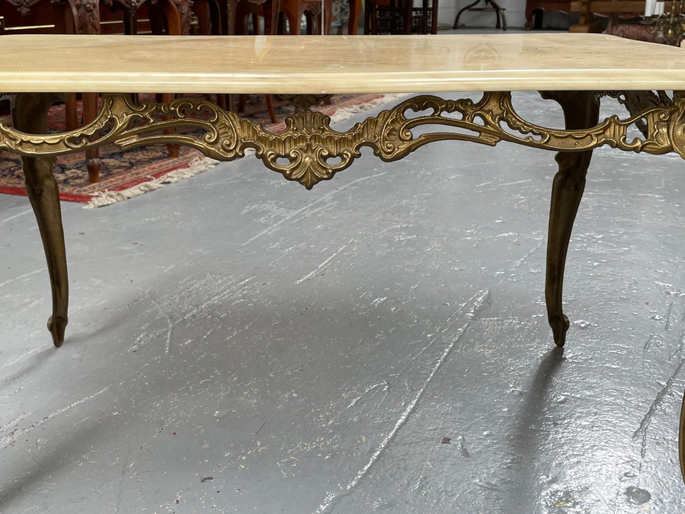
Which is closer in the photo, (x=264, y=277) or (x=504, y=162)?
(x=264, y=277)

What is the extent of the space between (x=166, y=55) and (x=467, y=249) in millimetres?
1360

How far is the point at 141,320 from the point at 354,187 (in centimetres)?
133

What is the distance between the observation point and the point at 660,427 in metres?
1.45

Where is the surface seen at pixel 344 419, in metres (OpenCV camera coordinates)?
(0.00, 0.29, 1.45)

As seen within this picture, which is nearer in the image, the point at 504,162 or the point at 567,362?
the point at 567,362

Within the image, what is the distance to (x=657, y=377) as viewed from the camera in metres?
1.62

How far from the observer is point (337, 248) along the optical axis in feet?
7.61

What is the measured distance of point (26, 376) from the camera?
1.56 m

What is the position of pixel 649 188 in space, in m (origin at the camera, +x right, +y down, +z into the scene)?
(1.12, -0.25, 3.04)

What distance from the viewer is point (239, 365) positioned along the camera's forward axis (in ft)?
5.38

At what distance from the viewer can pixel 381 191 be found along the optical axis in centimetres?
295

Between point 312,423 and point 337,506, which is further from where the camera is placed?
point 312,423

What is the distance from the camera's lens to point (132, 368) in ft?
5.29

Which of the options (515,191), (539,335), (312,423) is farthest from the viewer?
(515,191)

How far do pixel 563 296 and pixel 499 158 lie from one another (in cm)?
158

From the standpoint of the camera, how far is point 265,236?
2399 mm

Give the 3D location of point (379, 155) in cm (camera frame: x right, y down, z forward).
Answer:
(5, -13, 108)

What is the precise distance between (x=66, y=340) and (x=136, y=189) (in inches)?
47.4

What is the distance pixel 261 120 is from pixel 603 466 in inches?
121

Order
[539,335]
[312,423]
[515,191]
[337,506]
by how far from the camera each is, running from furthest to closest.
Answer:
[515,191]
[539,335]
[312,423]
[337,506]

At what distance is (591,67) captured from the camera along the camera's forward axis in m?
1.00

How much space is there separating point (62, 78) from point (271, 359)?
0.86 meters
